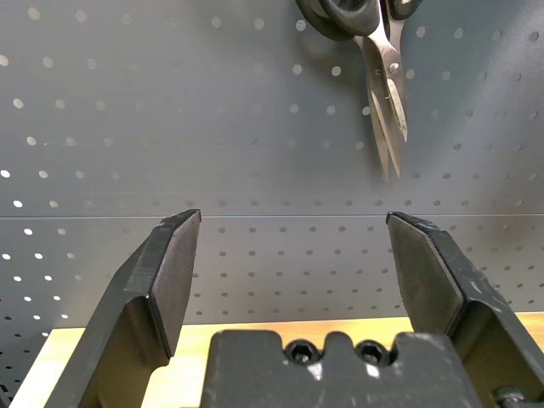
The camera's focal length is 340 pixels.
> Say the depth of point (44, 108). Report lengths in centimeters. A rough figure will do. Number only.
20
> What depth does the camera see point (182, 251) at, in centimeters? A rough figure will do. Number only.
11
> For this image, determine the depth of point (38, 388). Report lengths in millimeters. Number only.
265
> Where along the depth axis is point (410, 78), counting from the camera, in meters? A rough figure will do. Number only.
0.21
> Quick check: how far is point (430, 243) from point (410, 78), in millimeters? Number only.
154
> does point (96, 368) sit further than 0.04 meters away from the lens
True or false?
True.
